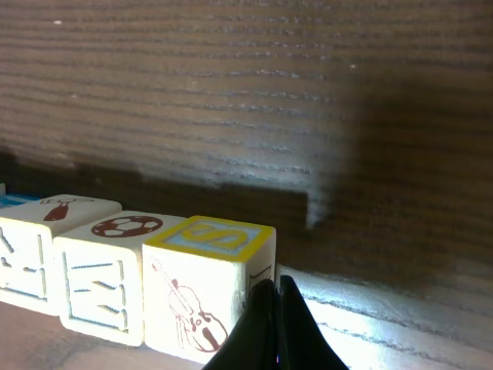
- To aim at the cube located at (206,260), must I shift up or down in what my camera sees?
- Up.
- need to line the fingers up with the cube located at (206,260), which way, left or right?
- Left.
